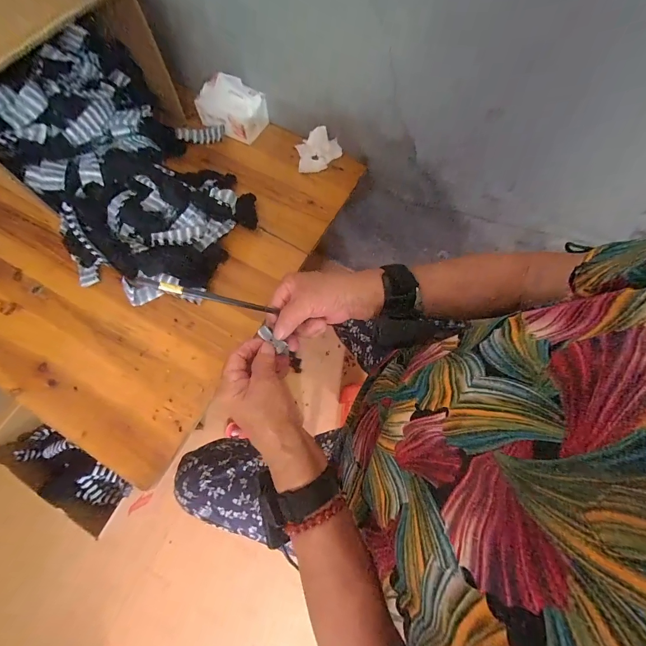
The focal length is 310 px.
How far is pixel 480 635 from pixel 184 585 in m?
0.948

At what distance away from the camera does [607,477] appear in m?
0.152

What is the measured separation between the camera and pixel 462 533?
19.9cm

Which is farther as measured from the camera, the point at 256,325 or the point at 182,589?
the point at 182,589

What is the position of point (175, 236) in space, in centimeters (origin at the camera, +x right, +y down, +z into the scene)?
(-26.2, -15.4, 55.4)

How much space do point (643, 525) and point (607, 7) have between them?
498 mm

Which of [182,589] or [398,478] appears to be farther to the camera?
[182,589]

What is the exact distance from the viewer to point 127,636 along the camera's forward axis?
752 millimetres

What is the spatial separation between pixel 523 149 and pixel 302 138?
17.67 inches

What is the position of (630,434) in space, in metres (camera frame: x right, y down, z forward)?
(0.153, 0.056, 0.156)

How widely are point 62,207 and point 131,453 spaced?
1.447 ft

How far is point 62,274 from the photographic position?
1.916 feet

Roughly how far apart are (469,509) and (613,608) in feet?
0.259

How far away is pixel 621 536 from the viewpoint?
134 mm

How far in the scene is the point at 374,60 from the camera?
475 mm

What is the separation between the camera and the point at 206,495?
0.480 m

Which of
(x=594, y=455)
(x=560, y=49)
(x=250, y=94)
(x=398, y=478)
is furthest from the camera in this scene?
(x=250, y=94)

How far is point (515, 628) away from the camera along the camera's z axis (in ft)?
0.498

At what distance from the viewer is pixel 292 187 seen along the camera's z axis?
26.37 inches

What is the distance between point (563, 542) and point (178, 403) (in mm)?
512

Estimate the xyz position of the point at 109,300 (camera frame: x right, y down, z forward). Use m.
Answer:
(-0.390, -0.042, 0.572)

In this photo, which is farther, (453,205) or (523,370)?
(453,205)

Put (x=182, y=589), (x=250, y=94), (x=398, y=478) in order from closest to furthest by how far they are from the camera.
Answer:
(x=398, y=478) < (x=250, y=94) < (x=182, y=589)
